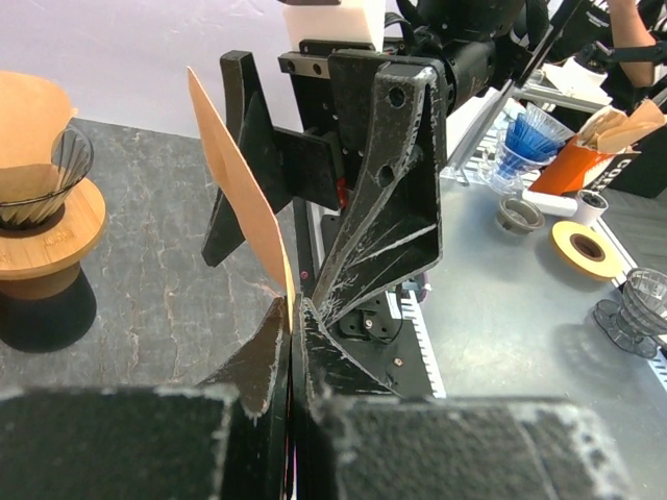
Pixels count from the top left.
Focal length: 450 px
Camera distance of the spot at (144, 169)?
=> 0.606 m.
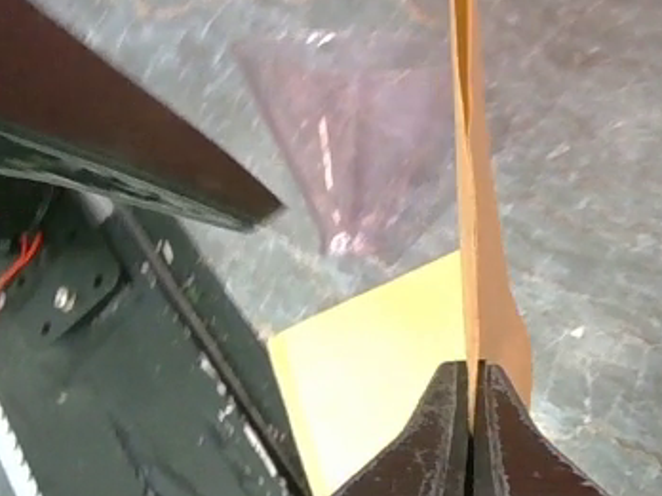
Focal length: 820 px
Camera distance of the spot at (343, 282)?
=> 0.428 m.
